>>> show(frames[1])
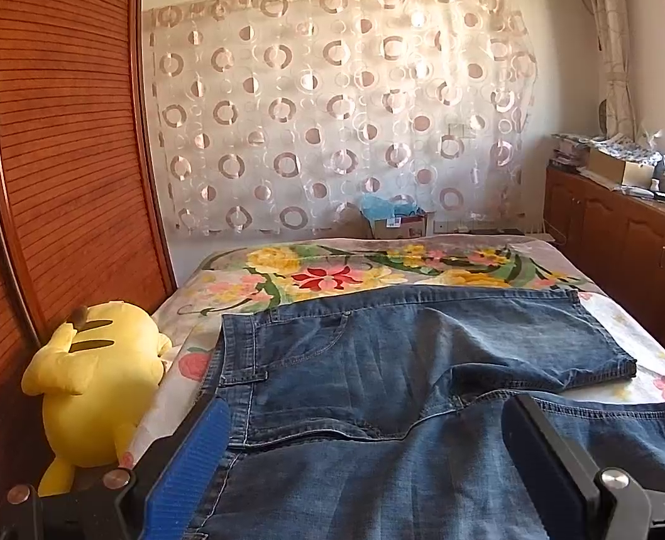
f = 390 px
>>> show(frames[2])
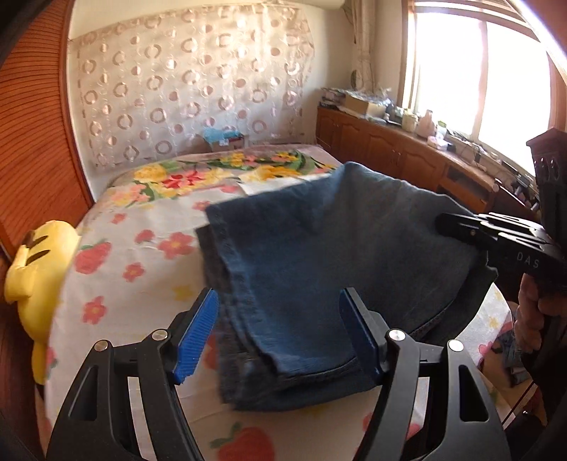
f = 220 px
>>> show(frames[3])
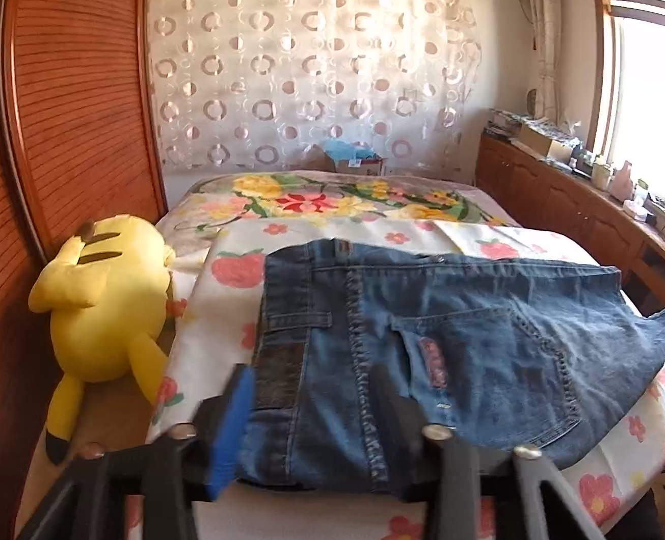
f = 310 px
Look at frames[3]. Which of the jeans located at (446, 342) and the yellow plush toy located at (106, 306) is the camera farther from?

the yellow plush toy

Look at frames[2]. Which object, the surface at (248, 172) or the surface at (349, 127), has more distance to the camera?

the surface at (349, 127)

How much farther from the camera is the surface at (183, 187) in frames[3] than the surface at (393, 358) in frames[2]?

1.942 m

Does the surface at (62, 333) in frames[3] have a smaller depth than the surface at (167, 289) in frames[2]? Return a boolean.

false

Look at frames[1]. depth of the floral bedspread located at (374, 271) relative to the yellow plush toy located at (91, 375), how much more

0.829 m

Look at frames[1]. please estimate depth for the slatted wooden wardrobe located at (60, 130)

0.738 m

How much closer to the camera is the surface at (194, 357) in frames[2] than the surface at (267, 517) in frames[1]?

0.161 m

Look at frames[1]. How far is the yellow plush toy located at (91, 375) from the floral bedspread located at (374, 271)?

0.998 m

